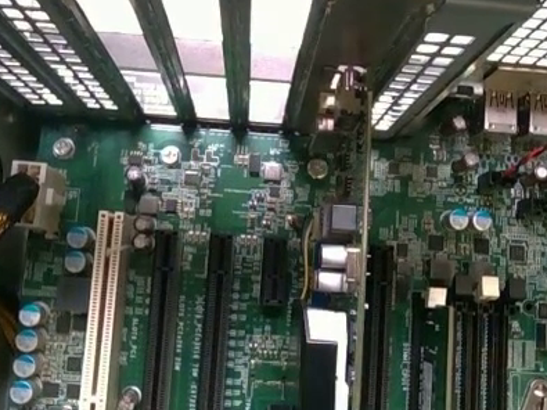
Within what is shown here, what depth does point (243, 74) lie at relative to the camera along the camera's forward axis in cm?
16.4

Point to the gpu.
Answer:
(319, 394)

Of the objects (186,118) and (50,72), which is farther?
(186,118)

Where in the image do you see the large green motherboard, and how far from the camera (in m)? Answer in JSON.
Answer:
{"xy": [208, 195], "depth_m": 0.215}

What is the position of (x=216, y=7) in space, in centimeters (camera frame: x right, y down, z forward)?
(-1.3, -4.6, 12.9)

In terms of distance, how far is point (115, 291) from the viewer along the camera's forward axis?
7.76 inches

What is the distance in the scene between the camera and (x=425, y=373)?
0.684ft

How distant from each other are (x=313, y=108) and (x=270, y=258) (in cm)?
6.0

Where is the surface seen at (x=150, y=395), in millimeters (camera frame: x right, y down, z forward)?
(-46, 71, 202)

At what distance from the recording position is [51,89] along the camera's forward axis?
18.5 centimetres

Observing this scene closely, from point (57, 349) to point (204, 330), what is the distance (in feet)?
0.180

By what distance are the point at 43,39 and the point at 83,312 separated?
102 millimetres

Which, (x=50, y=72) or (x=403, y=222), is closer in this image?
(x=50, y=72)

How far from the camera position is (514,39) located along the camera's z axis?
171 mm

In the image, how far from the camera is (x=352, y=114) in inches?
6.37

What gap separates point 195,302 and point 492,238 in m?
0.121

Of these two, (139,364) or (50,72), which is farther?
(139,364)

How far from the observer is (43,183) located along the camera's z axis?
18.9cm

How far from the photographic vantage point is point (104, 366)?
19.3cm
